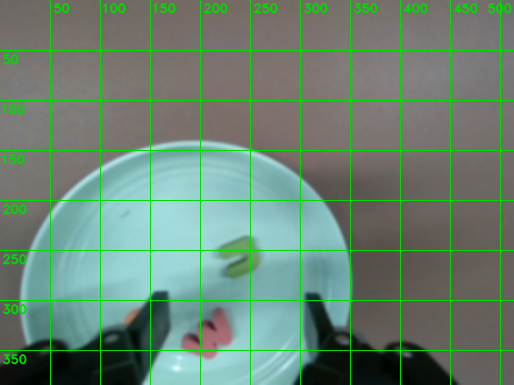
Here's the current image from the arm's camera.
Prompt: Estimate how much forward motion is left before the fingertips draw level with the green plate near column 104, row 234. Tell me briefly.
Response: 1.4 in from the fingertips.

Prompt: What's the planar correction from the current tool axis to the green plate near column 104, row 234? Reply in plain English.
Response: Needs 3.4 in left and 1.2 in up to point at the green plate near column 104, row 234.

